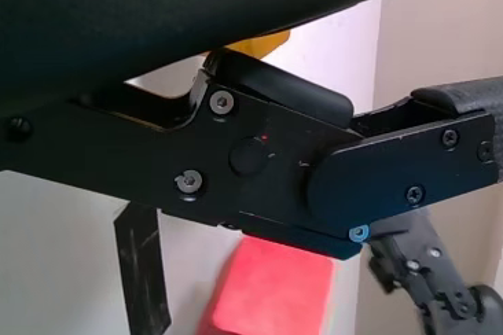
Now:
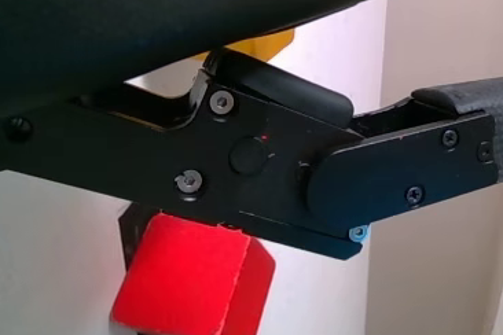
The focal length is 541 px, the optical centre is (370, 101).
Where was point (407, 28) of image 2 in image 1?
[399, 31]
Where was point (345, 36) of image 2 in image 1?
[339, 39]
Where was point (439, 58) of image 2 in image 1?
[430, 61]
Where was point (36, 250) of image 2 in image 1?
[32, 252]
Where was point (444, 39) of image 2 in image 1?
[436, 42]
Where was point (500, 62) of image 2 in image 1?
[492, 66]
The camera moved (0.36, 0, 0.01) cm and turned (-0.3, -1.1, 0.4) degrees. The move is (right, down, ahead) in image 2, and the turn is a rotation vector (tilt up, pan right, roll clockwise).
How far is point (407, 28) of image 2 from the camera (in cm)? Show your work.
Match in image 1: (399, 31)
Lens distortion: small
Without the rotation = (399, 31) rotated by (0.3, 1.1, -0.4) degrees = (409, 28)
Parallax in x = 409 - 407 = 2 px, too small to triangulate
Estimated depth: about 98.0 cm
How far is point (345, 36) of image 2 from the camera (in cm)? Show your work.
Match in image 1: (339, 39)
Lens distortion: small
Without the rotation = (339, 39) rotated by (0.3, 1.1, -0.4) degrees = (349, 36)
Parallax in x = 349 - 345 = 4 px, too small to triangulate
Estimated depth: about 53.5 cm
